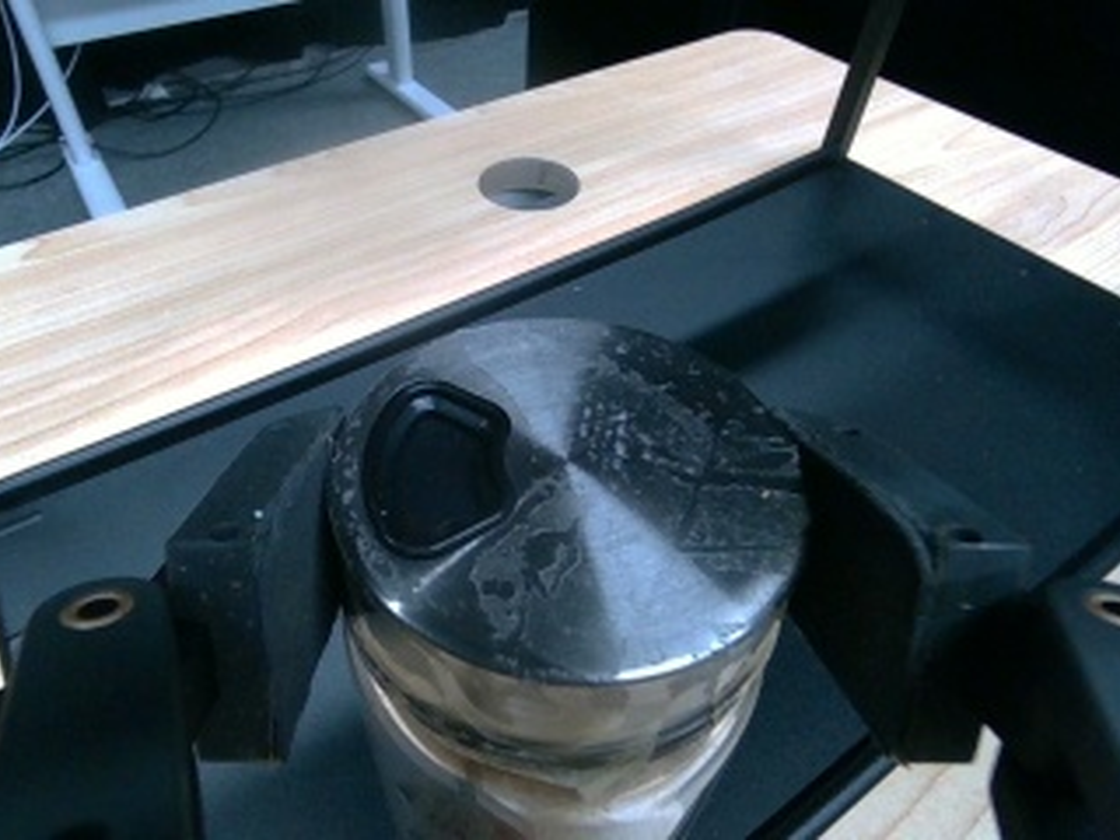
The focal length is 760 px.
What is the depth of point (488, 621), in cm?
7.0
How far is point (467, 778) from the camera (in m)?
0.077
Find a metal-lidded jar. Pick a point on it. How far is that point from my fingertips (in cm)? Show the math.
Where the fingertips would meet: pixel (543, 471), depth ~ 11.4 cm
Metal-lidded jar: pixel (568, 516), depth ~ 7.7 cm
Forward = object depth - fingertip depth = 7.7 - 11.4 = -3.7 cm
Right of the fingertips ~ -0.1 cm
Down from the fingertips ~ 0.2 cm
Distance = sqrt(forward**2 + right**2 + down**2) = sqrt((-3.7)**2 + (-0.1)**2 + 0.2**2) = 3.7 cm
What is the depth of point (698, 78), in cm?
43.9
